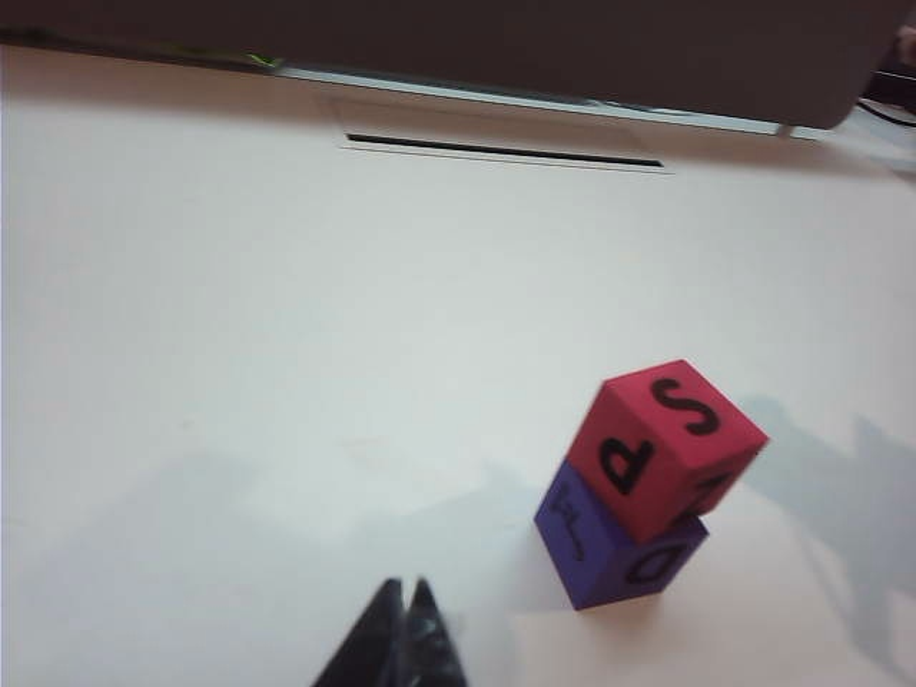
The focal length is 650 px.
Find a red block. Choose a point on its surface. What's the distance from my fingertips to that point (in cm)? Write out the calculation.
Where the fingertips would meet: at (406, 605), depth ≈ 9.5 cm
Red block: at (663, 444), depth ≈ 25.5 cm
Ahead = object depth - fingertip depth = 25.5 - 9.5 = 16.0 cm
Right of the fingertips ≈ 8.5 cm
Down from the fingertips ≈ 0.1 cm
Distance = √(ahead² + right² + down²) = √(16.0² + 8.5² + 0.1²) = 18.1 cm
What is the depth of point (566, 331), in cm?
47.7
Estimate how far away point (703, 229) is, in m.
0.674
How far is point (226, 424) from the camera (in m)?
0.339
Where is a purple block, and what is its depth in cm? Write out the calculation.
Location: (603, 566)
Opposite edges: (535, 519), (671, 577)
Apparent size = √((671 - 535)² + (577 - 519)²) = 148 px
Real size ≈ 6.9 cm
Depth = focal length · real size / apparent size = 650 · 6.9 / 148 = 30.3 cm
